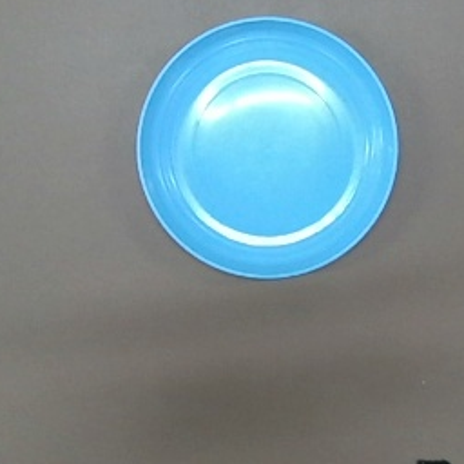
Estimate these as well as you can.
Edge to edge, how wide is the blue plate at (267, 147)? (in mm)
Somewhere near 197 mm.
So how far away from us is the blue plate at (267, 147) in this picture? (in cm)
About 54.9 cm.
